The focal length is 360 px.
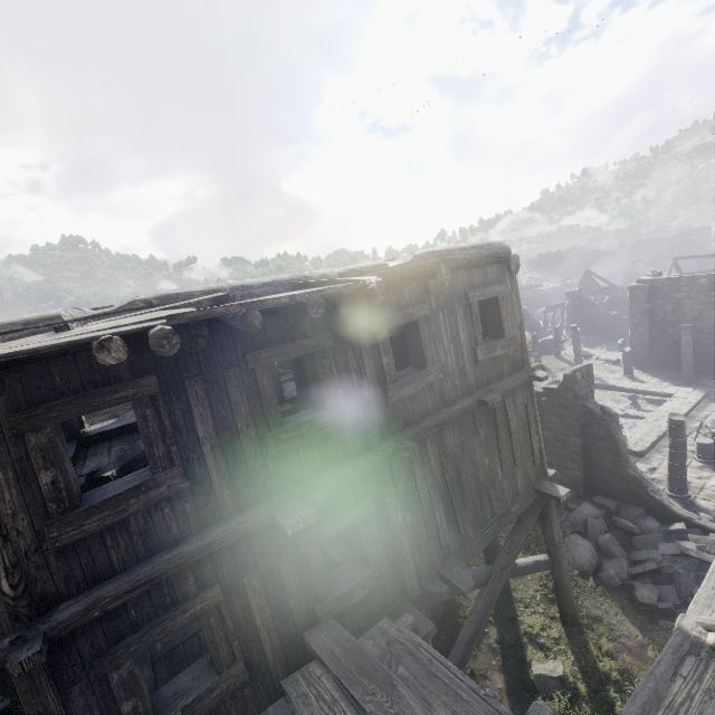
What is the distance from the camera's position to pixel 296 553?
5.15 m

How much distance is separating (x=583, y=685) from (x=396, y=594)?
5.66 meters

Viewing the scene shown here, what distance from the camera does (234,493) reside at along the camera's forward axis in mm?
4656

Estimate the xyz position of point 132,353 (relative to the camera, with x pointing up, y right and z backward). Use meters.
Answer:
(0.04, -2.55, -4.05)

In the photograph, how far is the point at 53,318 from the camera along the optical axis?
144 inches

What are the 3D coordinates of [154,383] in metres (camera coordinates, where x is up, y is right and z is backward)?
(-0.30, -2.32, -4.10)

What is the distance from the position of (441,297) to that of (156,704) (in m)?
7.08

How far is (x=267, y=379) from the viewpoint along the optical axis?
4891 millimetres

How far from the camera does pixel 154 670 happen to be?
5816 millimetres

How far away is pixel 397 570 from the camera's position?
20.3ft

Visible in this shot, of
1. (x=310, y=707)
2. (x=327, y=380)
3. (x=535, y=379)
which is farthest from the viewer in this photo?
(x=535, y=379)

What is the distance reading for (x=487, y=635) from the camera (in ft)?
30.9

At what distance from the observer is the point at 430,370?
6496mm

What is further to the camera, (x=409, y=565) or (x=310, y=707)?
(x=409, y=565)

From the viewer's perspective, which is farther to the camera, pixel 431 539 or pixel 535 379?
pixel 535 379

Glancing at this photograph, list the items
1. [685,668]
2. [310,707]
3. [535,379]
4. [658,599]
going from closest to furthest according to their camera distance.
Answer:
[685,668], [310,707], [535,379], [658,599]

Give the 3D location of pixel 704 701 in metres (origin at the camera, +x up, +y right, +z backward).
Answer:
(-2.84, 2.87, -2.96)

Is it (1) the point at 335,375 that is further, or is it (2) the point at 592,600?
(2) the point at 592,600

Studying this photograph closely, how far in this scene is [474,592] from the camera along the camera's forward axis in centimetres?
1045

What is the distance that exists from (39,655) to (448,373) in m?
6.34

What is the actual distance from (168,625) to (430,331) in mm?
5596

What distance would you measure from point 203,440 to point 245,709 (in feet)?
11.9

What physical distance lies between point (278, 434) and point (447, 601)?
8393 millimetres
